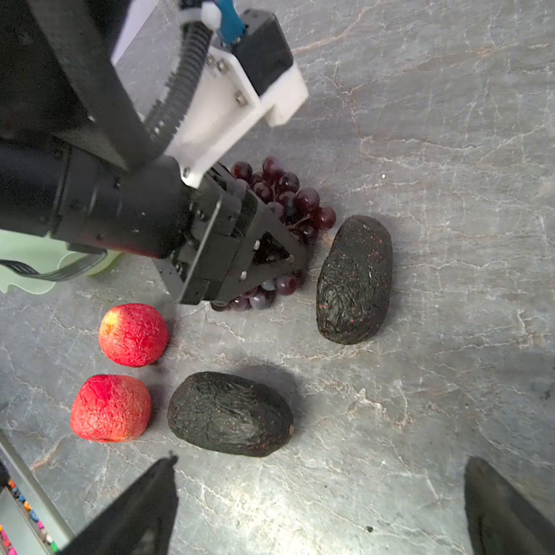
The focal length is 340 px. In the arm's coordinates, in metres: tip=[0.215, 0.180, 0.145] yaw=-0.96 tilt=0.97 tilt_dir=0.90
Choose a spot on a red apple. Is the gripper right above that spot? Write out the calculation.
Red apple: pixel (133, 331)
Spot straight below the gripper: (397, 467)
Error right in the picture ≈ -0.203 m
Error up in the picture ≈ 0.096 m
Picture right, in the arm's axes = (cos(yaw), sin(yaw)) = (cos(-0.96), sin(-0.96)) = (0.574, -0.819)
Picture up, in the arm's axes = (-sin(yaw), cos(yaw)) = (0.819, 0.574)
Move = error right · picture right + error up · picture up = -0.203 · (0.574, -0.819) + 0.096 · (0.819, 0.574) = (-0.038, 0.221) m
Goal = tip + move = (0.215, 0.180) + (-0.038, 0.221) = (0.177, 0.401) m
Distance to move = √((-0.038)² + 0.221²) = 0.224 m
Lined up (within 0.02 m)? 0.224 ≥ 0.02, so no
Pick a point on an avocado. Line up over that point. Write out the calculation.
Avocado: pixel (229, 414)
Spot straight below the gripper: (397, 467)
Error right in the picture ≈ -0.095 m
Error up in the picture ≈ 0.029 m
Picture right, in the arm's axes = (cos(yaw), sin(yaw)) = (cos(-0.96), sin(-0.96)) = (0.574, -0.819)
Picture up, in the arm's axes = (-sin(yaw), cos(yaw)) = (0.819, 0.574)
Move = error right · picture right + error up · picture up = -0.095 · (0.574, -0.819) + 0.029 · (0.819, 0.574) = (-0.031, 0.094) m
Goal = tip + move = (0.215, 0.180) + (-0.031, 0.094) = (0.184, 0.274) m
Distance to move = √((-0.031)² + 0.094²) = 0.099 m
Lined up before the move (within 0.02 m)? 0.099 ≥ 0.02, so no
